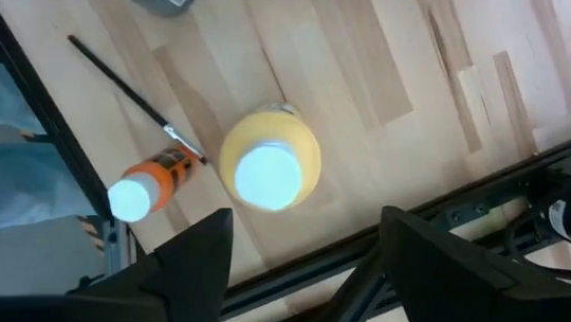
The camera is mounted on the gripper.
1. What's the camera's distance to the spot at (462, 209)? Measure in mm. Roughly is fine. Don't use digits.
two hundred eighty-five millimetres
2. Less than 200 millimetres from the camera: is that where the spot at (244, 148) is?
yes
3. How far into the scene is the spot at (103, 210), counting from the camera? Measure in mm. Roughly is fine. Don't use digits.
three hundred eleven millimetres
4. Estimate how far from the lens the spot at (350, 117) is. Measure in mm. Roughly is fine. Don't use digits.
two hundred ninety-four millimetres
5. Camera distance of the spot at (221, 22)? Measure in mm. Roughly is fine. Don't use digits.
two hundred seventy-eight millimetres
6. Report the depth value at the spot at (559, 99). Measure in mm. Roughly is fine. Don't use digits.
two hundred ninety millimetres
